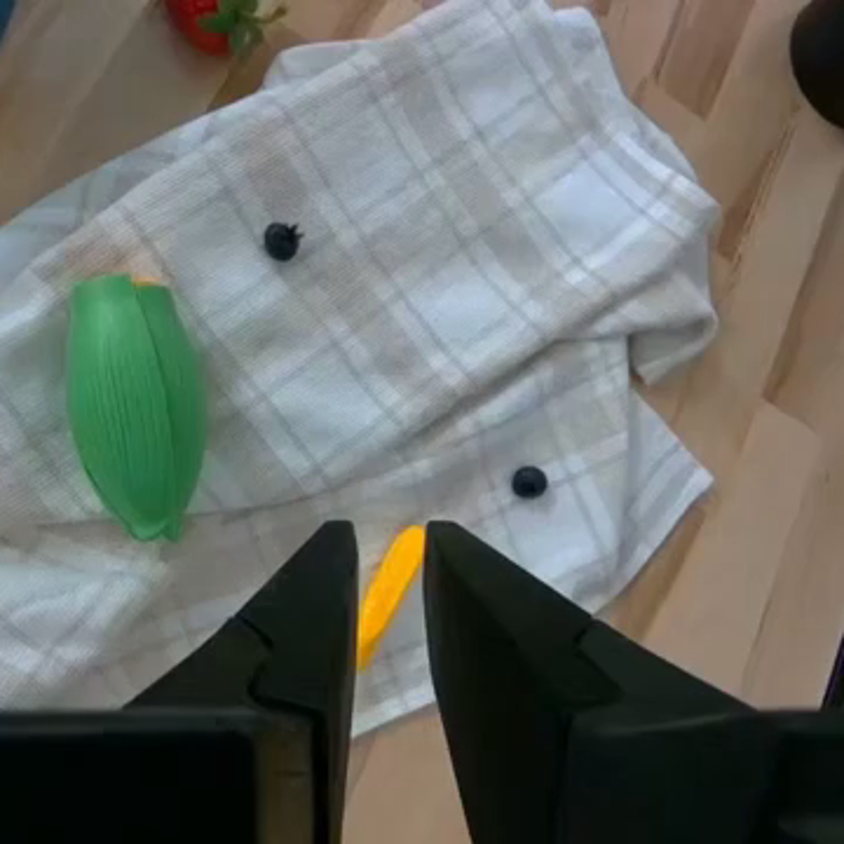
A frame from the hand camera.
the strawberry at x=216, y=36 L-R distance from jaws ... left: 2.4 in
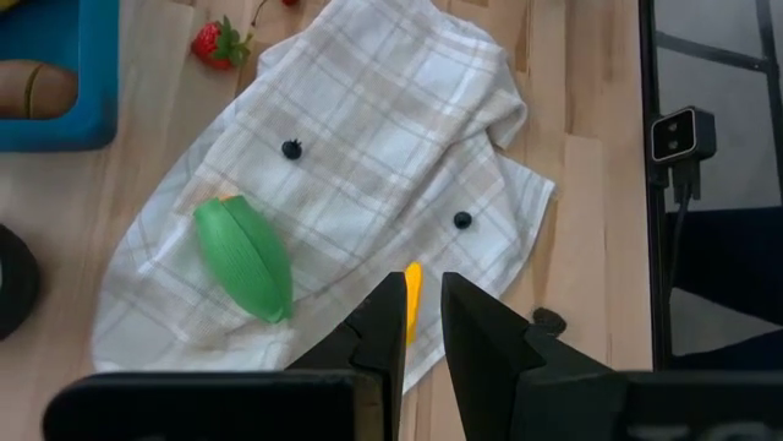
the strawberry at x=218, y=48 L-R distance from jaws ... left: 5.8 in
